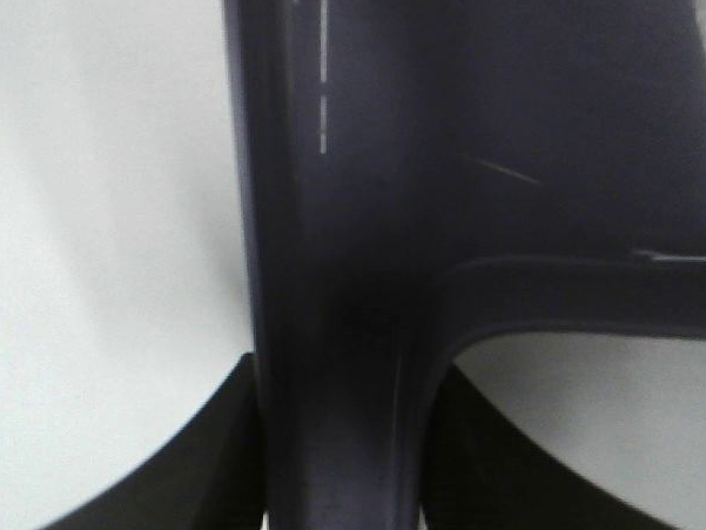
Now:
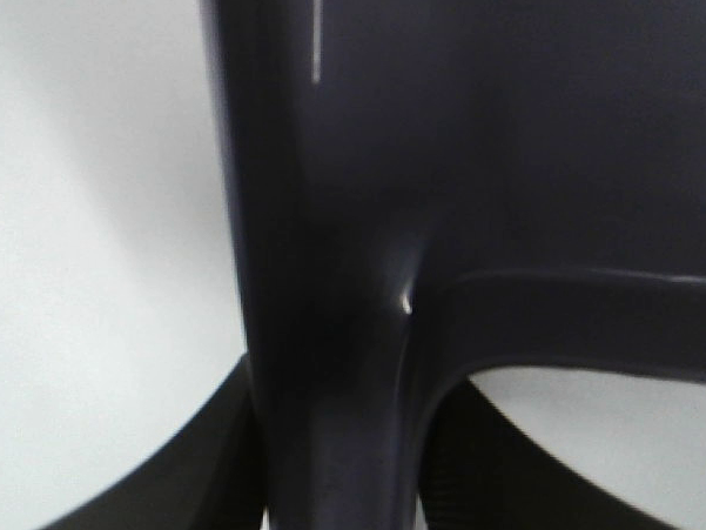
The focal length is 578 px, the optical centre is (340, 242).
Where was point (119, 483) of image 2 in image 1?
on the gripper
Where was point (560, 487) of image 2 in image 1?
on the gripper
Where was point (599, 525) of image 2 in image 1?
on the gripper
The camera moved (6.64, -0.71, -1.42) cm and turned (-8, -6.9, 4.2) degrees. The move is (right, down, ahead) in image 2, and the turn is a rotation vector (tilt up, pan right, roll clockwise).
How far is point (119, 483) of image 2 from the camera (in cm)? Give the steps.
Match in image 1: it moves with the camera, so can't triangulate
Depth ≈ 7.3 cm
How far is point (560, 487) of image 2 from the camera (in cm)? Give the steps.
Match in image 1: it moves with the camera, so can't triangulate
Depth ≈ 7.2 cm
